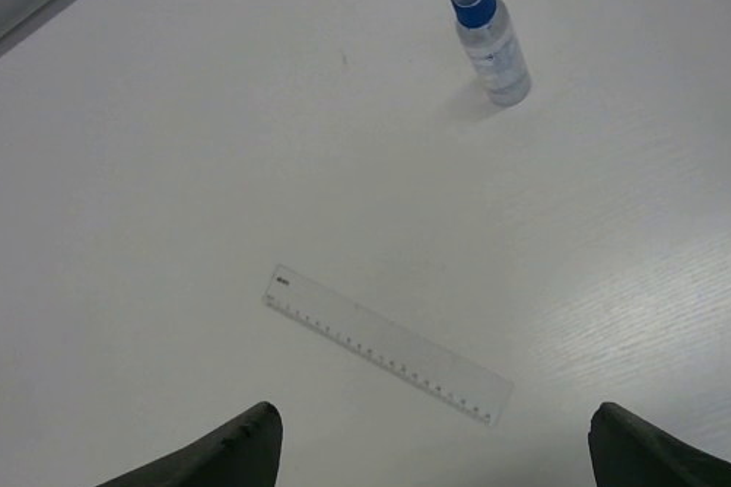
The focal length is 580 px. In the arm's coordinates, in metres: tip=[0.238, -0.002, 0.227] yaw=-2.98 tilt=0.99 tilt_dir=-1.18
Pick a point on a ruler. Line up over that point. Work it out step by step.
Ruler: pixel (436, 371)
Where the gripper would land: (560, 397)
Error right in the image: about -0.084 m
Error up in the image: about 0.019 m
Image right, in the arm's axes = (cos(yaw), sin(yaw)) = (cos(-2.98), sin(-2.98)) = (-0.987, -0.161)
Image up, in the arm's axes = (-sin(yaw), cos(yaw)) = (0.161, -0.987)
Move = error right * image right + error up * image up = -0.084 * (-0.987, -0.161) + 0.019 * (0.161, -0.987) = (0.086, -0.005) m
New position = tip + move = (0.238, -0.002) + (0.086, -0.005) = (0.324, -0.007) m
Distance to move = sqrt(0.086^2 + (-0.005)^2) = 0.086 m
Lined up before moving (within 0.02 m)? 0.086 >= 0.02, so no
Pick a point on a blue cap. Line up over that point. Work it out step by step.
Blue cap: pixel (474, 15)
Where the gripper would land: (560, 397)
Error right in the image: about -0.024 m
Error up in the image: about 0.207 m
Image right, in the arm's axes = (cos(yaw), sin(yaw)) = (cos(-2.98), sin(-2.98)) = (-0.987, -0.161)
Image up, in the arm's axes = (-sin(yaw), cos(yaw)) = (0.161, -0.987)
Move = error right * image right + error up * image up = -0.024 * (-0.987, -0.161) + 0.207 * (0.161, -0.987) = (0.057, -0.200) m
New position = tip + move = (0.238, -0.002) + (0.057, -0.200) = (0.295, -0.202) m
Distance to move = sqrt(0.057^2 + (-0.200)^2) = 0.208 m
Lined up before moving (within 0.02 m)? 0.208 >= 0.02, so no
